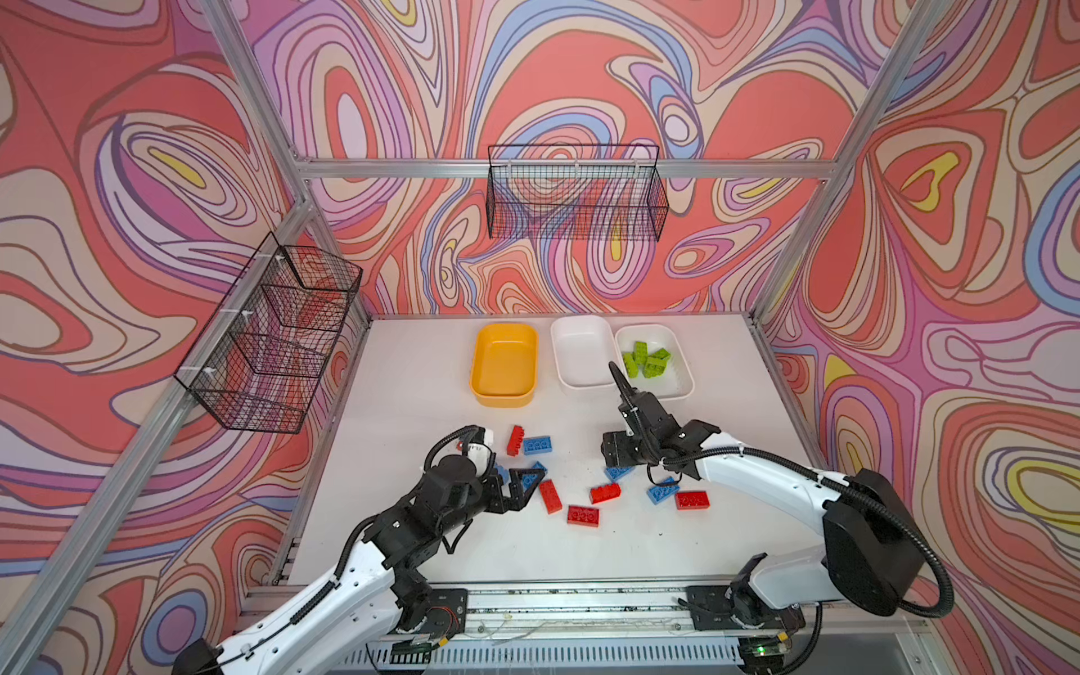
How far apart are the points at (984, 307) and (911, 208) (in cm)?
23.5
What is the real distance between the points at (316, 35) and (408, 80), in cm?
16.4
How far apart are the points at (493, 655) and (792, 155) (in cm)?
118.9
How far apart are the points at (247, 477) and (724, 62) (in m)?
1.221
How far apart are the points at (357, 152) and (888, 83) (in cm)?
108.8
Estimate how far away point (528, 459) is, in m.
0.946
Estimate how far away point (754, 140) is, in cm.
92.0
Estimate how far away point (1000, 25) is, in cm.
61.8
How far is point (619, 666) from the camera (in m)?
0.700
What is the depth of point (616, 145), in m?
0.932
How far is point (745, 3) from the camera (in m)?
0.745
